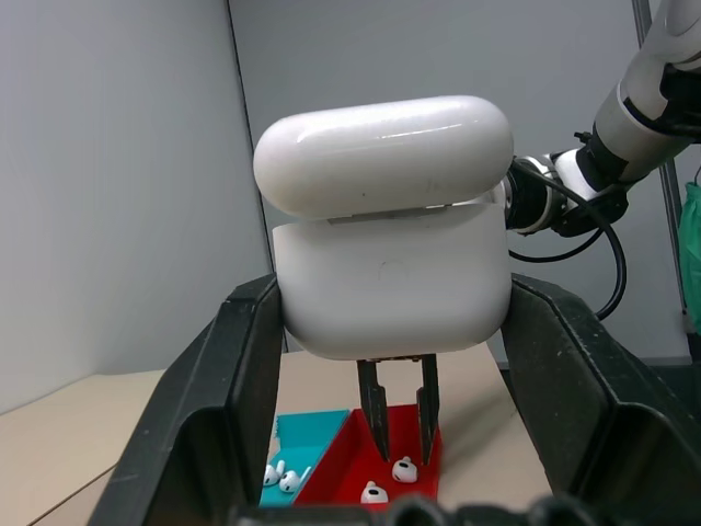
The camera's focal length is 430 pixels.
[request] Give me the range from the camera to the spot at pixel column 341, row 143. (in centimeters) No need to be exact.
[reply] From the lens, the spot at pixel column 341, row 143 is about 8 cm away.
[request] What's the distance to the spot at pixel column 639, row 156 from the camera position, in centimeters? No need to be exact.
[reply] The z-distance from the camera to the spot at pixel column 639, row 156 is 32 cm.
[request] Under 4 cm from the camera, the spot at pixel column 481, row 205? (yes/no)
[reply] no
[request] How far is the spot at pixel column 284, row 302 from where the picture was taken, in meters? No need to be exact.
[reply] The estimated depth of the spot at pixel column 284, row 302 from the camera is 0.09 m.
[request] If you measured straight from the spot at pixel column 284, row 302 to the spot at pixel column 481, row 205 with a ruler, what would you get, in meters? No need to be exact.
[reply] The spot at pixel column 284, row 302 and the spot at pixel column 481, row 205 are 0.05 m apart.
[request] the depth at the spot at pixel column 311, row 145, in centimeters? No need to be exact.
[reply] The z-distance from the camera to the spot at pixel column 311, row 145 is 8 cm.
